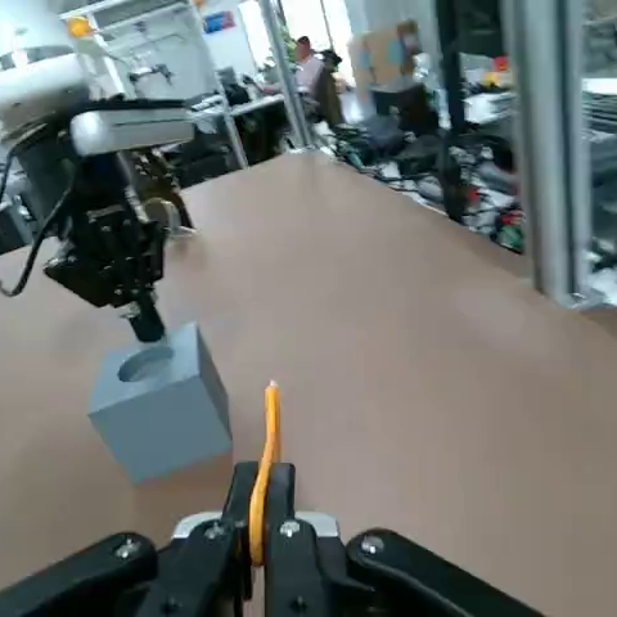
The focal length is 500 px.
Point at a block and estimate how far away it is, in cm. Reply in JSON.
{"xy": [158, 411], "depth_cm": 37.9}
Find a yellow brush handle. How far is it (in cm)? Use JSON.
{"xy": [261, 507], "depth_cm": 12.2}
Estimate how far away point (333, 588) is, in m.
0.084
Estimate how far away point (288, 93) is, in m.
1.416
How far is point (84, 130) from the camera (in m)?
0.320
